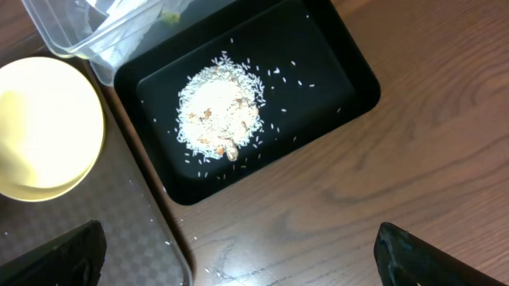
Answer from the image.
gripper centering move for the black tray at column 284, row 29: Right: 60 millimeters; up: 63 millimeters.
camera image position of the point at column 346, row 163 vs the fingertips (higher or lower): Higher.
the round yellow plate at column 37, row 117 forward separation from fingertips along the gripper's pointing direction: 277 millimeters.
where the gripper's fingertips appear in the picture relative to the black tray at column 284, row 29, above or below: Below.
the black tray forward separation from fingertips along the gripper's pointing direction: 311 millimeters.
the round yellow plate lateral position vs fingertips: Left: 272 millimeters.
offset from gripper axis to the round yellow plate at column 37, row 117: Left: 272 millimeters; down: 46 millimeters.
